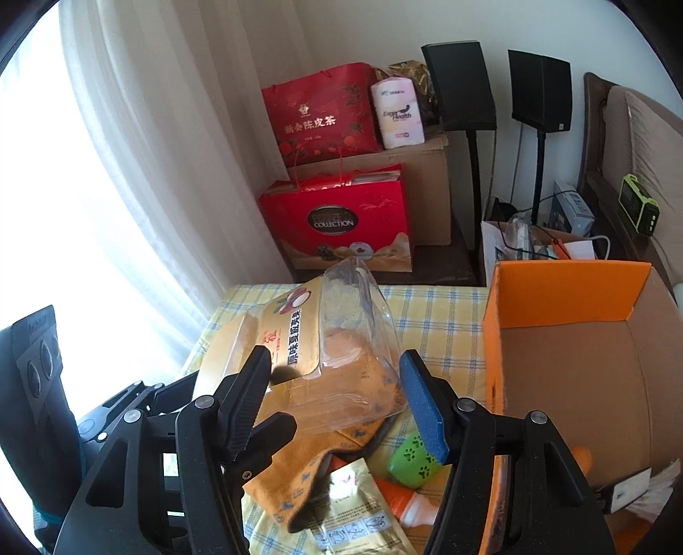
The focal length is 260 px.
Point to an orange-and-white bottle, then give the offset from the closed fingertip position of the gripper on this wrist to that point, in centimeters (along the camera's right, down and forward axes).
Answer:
(406, 500), offset (5.4, 13.0, 1.7)

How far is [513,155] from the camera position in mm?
634

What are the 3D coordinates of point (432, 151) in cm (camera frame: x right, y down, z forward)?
(20.1, -27.1, 46.5)

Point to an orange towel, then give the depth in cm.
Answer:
(299,483), 18.1 cm

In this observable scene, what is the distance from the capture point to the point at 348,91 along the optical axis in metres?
0.418

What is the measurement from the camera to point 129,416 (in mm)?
58

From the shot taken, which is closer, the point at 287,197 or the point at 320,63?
the point at 287,197

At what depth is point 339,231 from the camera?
575 millimetres

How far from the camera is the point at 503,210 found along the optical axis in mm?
709

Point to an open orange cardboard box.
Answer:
(564, 290)

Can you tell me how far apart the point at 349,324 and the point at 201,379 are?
10.6 centimetres

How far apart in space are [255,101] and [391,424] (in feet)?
2.071

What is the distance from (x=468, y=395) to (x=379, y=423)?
0.093 meters

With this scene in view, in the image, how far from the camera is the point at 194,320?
438mm

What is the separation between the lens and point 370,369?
10.2cm

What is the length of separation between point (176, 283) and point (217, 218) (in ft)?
0.496

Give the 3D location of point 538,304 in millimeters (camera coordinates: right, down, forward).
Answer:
(215, 22, 217)

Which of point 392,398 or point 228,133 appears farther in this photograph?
point 228,133

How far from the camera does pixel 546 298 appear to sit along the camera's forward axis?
0.686ft

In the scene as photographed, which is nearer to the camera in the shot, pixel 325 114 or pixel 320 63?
pixel 325 114
